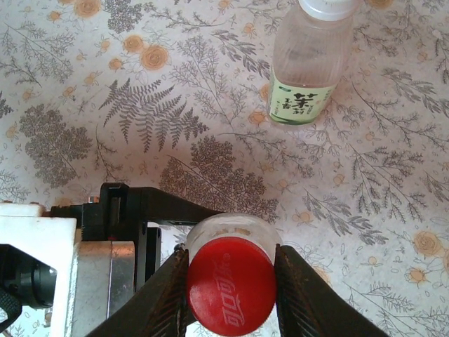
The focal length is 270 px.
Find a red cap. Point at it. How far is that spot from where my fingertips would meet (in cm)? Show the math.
Where the fingertips would meet: pixel (231, 262), depth ≈ 9.6 cm
Red cap: pixel (231, 296), depth ≈ 8.4 cm
Forward = object depth - fingertip depth = 8.4 - 9.6 = -1.2 cm
Right of the fingertips ≈ 0.0 cm
Down from the fingertips ≈ 0.7 cm
Straight-line distance = √(forward² + right² + down²) = √((-1.2)² + 0.0² + 0.7²) = 1.4 cm
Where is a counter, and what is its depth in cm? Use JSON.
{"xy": [105, 84], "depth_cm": 38.7}
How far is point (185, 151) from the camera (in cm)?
35.6
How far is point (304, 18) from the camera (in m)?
0.182
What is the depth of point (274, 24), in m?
0.386
